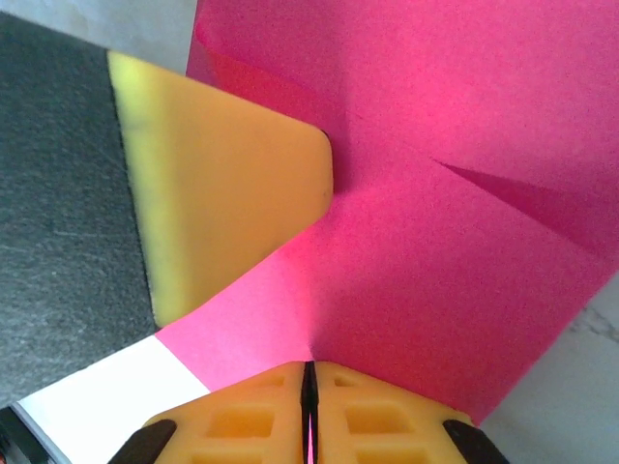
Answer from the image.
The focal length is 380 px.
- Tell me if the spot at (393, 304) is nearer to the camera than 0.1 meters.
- yes
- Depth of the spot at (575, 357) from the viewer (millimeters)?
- About 61 millimeters.
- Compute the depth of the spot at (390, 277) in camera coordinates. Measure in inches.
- About 3.0 inches from the camera.
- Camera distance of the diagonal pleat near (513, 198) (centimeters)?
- Approximately 6.0 centimeters.
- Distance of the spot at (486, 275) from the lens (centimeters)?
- Around 6.5 centimeters.
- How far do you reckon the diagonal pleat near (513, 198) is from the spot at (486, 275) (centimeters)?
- Somewhere around 1.4 centimeters.
